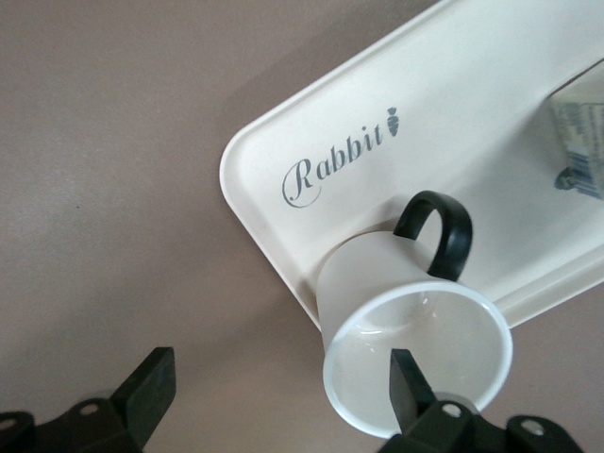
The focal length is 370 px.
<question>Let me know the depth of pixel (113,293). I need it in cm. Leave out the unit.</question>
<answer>25.5</answer>
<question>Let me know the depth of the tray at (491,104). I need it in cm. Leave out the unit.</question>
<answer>22.3</answer>
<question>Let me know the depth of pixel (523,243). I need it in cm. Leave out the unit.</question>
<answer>25.7</answer>
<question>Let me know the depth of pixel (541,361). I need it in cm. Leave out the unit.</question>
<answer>29.7</answer>
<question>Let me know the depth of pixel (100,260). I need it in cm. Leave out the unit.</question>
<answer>24.6</answer>
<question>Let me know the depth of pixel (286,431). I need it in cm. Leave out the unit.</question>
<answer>30.8</answer>
